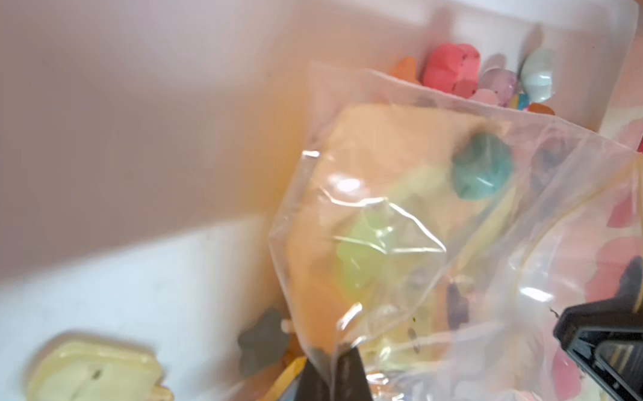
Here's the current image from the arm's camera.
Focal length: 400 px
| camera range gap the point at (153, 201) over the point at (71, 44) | 2.5 centimetres |
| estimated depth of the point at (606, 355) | 19.0 centimetres |
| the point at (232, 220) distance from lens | 10.8 centimetres |
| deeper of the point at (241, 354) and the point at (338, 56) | The point at (241, 354) |
